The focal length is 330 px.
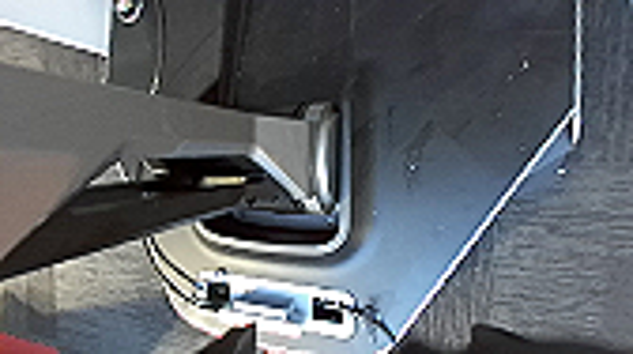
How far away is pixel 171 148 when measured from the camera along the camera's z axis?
18.2 cm

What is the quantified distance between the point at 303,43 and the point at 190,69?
0.174m

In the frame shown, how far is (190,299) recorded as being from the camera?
47.0 centimetres

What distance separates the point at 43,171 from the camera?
0.124 m

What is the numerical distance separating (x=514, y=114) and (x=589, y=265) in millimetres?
425

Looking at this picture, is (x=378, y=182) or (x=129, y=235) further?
(x=378, y=182)

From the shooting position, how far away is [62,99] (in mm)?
128

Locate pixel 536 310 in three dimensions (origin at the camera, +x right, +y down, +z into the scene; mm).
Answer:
(429, 246, 615)

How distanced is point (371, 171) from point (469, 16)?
0.202 metres

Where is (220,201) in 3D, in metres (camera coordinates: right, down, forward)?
(-0.063, 0.016, 0.237)

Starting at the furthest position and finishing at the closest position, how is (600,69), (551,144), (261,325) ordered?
(600,69) → (261,325) → (551,144)

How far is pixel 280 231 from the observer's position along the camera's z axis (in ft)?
1.509

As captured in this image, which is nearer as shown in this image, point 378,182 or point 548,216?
point 378,182

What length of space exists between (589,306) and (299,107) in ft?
2.072

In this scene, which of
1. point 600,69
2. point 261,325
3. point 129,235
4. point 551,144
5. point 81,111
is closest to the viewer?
point 81,111

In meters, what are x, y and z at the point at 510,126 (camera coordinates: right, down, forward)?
(0.214, -0.056, 0.347)

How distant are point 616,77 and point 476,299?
0.454 metres

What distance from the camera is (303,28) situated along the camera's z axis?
468 millimetres

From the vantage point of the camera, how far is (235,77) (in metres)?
0.493

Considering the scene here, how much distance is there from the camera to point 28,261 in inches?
5.00

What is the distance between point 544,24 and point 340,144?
0.242 metres

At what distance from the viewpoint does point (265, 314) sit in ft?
1.350

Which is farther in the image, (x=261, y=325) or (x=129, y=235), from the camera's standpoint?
(x=261, y=325)
